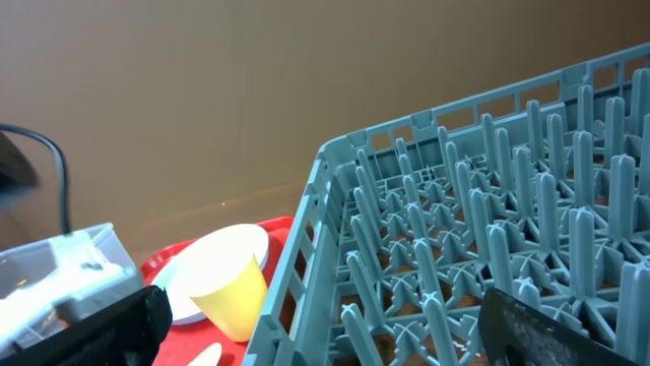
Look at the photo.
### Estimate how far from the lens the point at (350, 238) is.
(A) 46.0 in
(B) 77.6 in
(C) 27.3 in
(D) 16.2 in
D

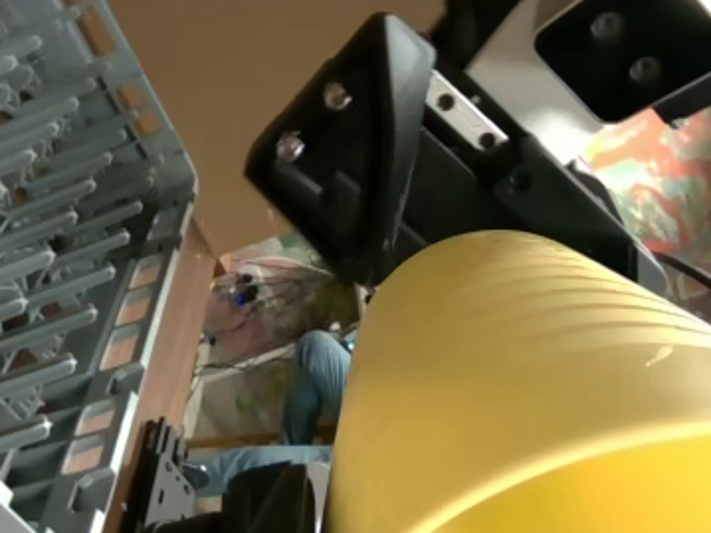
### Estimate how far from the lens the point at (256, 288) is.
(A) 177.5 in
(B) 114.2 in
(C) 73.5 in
B

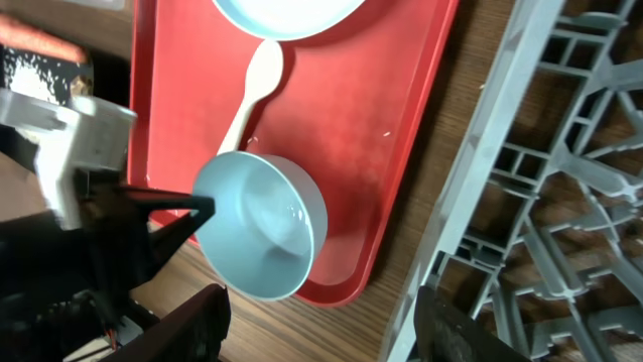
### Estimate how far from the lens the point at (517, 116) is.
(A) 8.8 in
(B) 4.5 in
A

